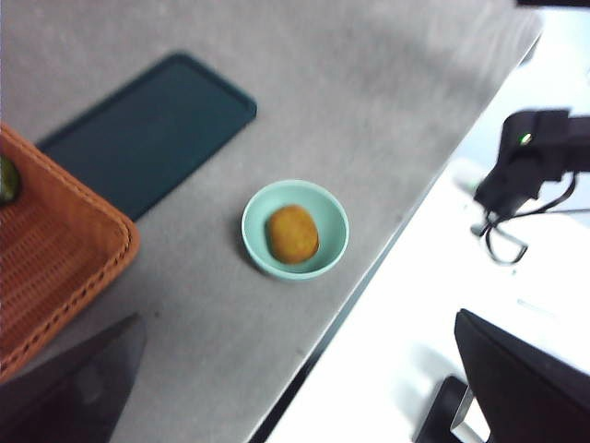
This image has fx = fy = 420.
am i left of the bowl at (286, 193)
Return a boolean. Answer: false
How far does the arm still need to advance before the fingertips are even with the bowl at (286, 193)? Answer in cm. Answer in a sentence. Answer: Measured along the approach axis, the fingertips are short of the bowl at (286, 193) by 37.2 cm.
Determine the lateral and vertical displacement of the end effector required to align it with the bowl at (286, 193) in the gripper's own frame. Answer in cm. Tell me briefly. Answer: It's 2.0 cm left and 7.1 cm down.
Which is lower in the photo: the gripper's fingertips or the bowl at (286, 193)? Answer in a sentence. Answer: The gripper's fingertips are lower in the photo.
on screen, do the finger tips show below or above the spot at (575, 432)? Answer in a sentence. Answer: The finger tips appear above the spot at (575, 432) in the camera image.
